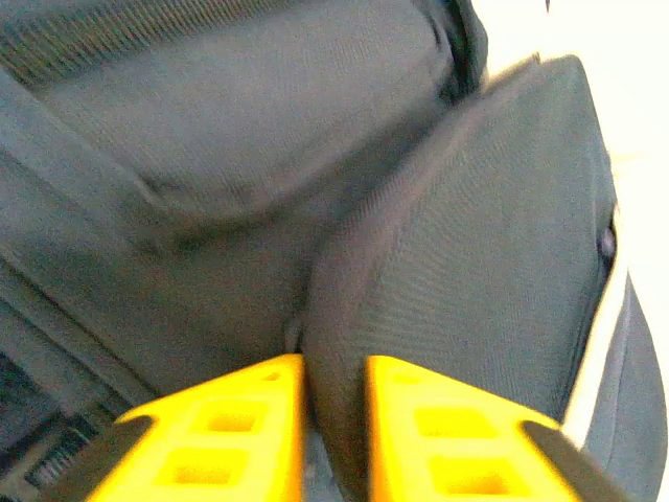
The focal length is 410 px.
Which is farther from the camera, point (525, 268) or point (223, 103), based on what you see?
point (525, 268)

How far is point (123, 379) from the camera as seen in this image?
81 millimetres

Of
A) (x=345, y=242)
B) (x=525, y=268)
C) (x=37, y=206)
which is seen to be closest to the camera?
(x=37, y=206)

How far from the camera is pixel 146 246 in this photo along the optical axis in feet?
0.270

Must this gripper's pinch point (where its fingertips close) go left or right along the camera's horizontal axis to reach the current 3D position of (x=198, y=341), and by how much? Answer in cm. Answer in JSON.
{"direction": "left", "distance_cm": 3.0}

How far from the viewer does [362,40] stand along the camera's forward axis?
129mm

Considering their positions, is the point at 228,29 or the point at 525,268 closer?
the point at 228,29

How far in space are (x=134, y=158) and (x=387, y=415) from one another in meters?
0.068

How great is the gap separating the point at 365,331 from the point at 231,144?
52 millimetres

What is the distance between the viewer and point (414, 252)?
0.360 ft

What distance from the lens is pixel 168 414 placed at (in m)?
0.065

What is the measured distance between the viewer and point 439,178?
0.405ft

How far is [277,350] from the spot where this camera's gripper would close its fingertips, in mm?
16

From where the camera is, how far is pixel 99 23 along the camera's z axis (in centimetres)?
8.3

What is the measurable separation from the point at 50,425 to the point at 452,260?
10.7 centimetres

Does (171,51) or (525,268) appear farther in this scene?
(525,268)

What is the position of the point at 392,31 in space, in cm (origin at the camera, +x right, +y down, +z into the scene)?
(2.0, -7.4, 13.9)

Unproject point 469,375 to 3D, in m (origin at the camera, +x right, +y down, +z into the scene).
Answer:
(0.043, 0.039, 0.127)

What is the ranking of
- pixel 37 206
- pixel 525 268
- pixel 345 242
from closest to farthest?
pixel 37 206 → pixel 345 242 → pixel 525 268

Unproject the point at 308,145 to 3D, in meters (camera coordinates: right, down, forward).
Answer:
(-0.007, -0.028, 0.110)

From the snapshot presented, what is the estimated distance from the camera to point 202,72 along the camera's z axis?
95mm

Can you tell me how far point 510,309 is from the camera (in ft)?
0.488

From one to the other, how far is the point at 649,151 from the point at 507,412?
30.37 inches

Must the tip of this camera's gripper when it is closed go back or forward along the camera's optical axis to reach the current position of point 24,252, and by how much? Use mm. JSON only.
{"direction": "back", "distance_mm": 22}

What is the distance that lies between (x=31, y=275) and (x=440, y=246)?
0.321 ft

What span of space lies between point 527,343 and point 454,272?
0.180 feet

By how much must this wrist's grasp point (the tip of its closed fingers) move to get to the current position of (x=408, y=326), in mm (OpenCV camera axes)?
(18, -10, 9)
